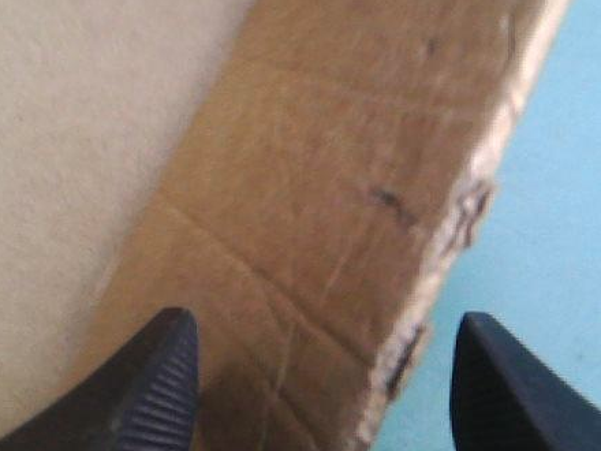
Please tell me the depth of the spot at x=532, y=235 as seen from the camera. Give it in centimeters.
19.7 centimeters.
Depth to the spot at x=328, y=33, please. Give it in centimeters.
13.8 centimeters.
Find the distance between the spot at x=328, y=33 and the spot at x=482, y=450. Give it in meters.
0.084 meters.
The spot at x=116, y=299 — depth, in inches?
7.3 inches.
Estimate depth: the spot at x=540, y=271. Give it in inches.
7.8 inches.
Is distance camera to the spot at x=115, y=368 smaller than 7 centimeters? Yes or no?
No.
